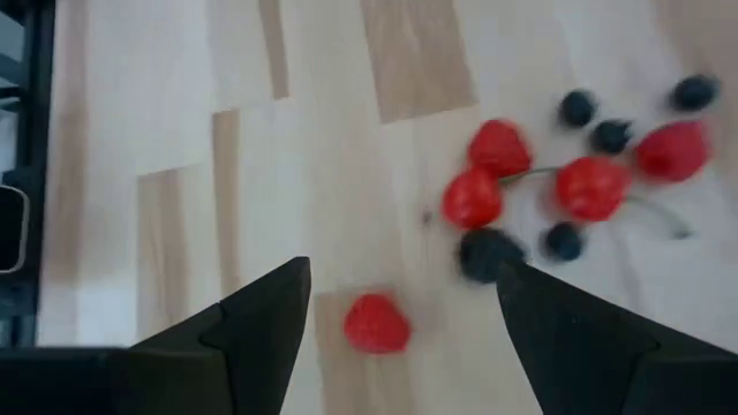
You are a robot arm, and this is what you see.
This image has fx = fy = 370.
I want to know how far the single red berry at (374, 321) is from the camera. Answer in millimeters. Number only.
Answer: 141
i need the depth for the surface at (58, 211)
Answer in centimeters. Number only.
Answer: 19.6
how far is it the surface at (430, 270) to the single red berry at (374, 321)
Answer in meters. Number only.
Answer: 0.035
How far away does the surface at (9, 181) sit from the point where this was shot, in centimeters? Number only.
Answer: 20.1
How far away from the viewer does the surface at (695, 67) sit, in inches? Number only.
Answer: 6.4
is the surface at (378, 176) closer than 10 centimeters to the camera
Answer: nope
